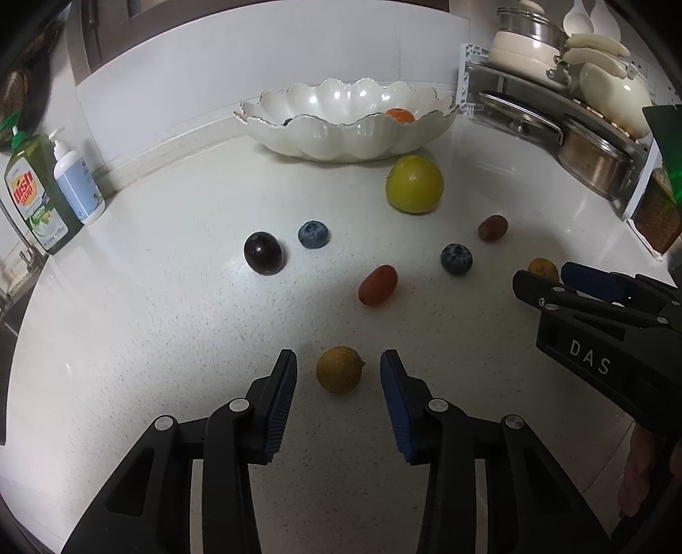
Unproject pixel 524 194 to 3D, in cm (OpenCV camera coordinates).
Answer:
(21.2, -10.8, 23.0)

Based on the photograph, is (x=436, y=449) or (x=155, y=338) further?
(x=155, y=338)

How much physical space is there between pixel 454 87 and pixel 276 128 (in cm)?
49.1

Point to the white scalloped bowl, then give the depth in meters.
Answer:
[341,141], 0.216 meters

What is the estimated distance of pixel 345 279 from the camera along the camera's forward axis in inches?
6.70

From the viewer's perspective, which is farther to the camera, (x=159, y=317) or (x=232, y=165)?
(x=232, y=165)

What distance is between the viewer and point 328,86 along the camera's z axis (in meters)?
0.353

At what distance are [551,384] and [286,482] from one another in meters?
0.159

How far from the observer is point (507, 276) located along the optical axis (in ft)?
0.535

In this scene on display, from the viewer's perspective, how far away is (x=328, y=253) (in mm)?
186

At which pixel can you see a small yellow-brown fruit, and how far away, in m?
[340,369], 0.116 m

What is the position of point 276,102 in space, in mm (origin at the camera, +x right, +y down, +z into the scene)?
(-97, -295, 329)

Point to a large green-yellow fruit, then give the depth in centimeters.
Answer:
(414,183), 17.9 centimeters

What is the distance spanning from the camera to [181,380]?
132mm

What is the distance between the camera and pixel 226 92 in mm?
320

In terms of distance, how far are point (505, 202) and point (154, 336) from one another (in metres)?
0.333

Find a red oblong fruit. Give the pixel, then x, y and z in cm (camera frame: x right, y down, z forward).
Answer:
(377, 285), at (2.3, -0.2, 15.0)

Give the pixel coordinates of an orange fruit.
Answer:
(400, 115)

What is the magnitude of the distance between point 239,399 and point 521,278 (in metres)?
0.164

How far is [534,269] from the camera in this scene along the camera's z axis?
144mm

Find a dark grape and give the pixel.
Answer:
(263,253)

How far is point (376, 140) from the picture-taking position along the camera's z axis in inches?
8.49

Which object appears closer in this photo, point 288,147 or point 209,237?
point 209,237
